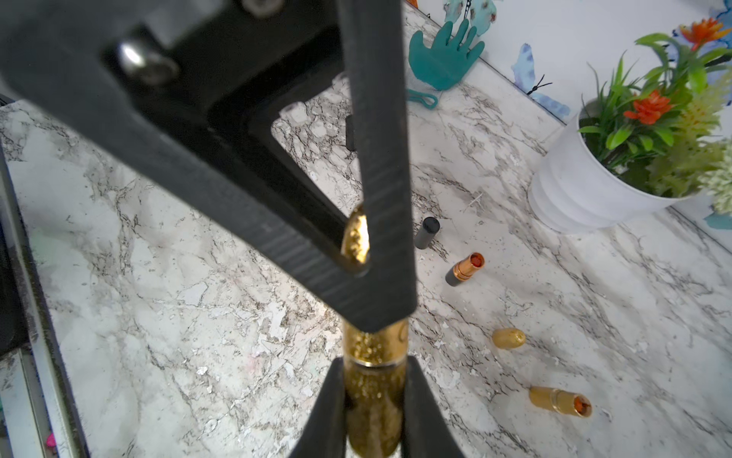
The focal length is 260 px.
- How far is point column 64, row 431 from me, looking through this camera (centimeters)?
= 22.4
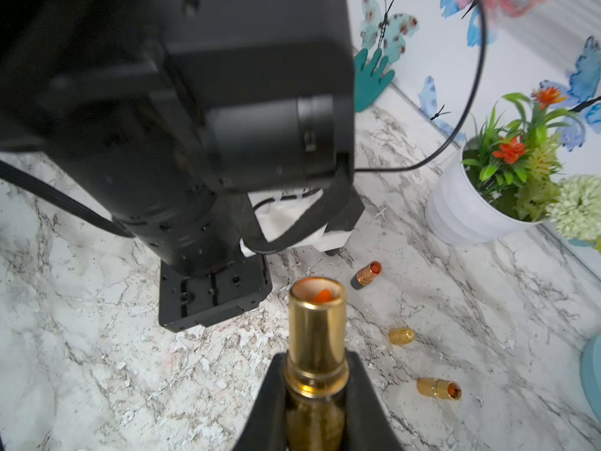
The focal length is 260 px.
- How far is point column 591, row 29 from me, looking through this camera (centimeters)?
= 32.1
